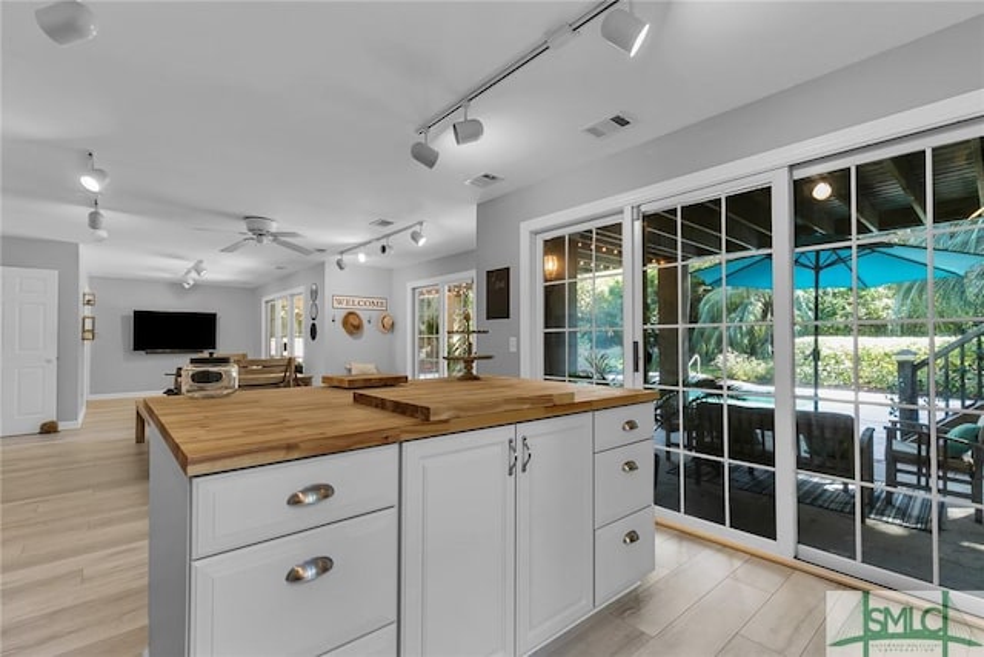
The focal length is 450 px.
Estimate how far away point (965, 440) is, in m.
1.86
